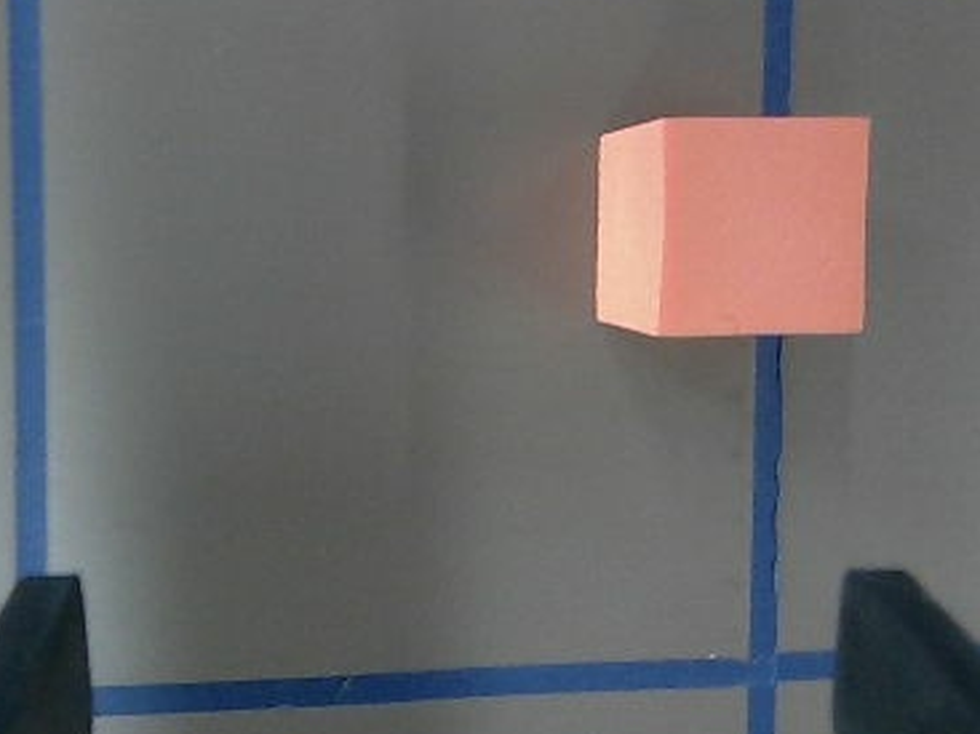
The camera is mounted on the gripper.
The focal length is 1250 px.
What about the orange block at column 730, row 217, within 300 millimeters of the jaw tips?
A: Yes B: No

A

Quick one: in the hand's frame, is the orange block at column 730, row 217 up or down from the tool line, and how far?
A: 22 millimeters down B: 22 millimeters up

B

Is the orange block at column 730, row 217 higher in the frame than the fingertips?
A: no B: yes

B

